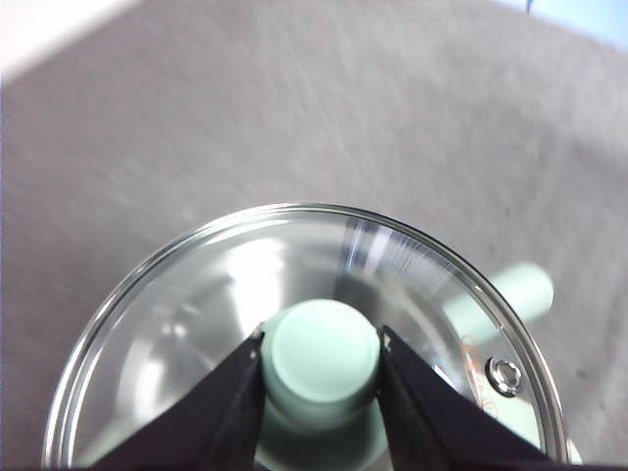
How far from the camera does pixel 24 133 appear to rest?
446mm

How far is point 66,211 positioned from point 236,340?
312 millimetres

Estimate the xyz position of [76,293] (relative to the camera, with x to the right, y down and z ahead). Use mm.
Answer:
(-197, 47, 359)

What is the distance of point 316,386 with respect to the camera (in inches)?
3.98

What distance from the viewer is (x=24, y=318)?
344mm

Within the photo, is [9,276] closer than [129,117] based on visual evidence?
Yes

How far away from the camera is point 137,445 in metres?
0.07

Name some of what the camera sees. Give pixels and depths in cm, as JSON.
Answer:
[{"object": "mint-green knob", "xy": [324, 353], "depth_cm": 10.6}]

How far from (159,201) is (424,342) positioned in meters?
0.32

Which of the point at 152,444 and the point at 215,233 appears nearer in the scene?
the point at 152,444

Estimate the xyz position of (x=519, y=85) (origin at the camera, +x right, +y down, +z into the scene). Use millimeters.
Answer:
(246, -186, 556)

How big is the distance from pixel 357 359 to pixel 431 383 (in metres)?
0.02

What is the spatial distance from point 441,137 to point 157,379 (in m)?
0.42

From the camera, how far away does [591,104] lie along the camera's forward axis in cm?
54.7

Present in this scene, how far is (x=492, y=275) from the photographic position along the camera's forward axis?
40.3 centimetres

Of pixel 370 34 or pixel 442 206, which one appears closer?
pixel 442 206

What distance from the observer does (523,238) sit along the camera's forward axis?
429 millimetres

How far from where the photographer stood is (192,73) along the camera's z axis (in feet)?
1.69
